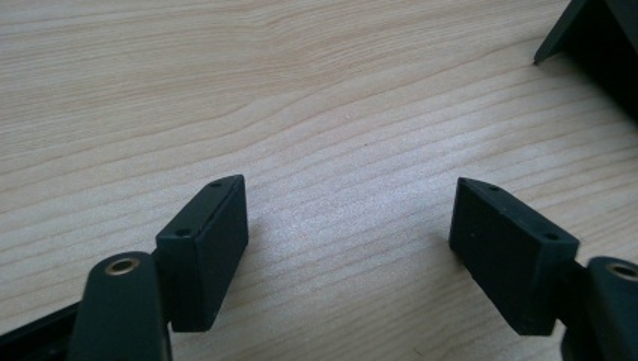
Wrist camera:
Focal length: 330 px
camera proximity point (221,339) vs point (196,65):
point (221,339)
camera-to-point (443,330) distance:
0.097 meters
depth of point (376,285):
0.103 meters
farther from lens, point (382,44) or point (557,266):
point (382,44)
point (443,330) / point (351,298) distance:
0.029 meters
lens-to-point (351,298) distance:
0.101 meters
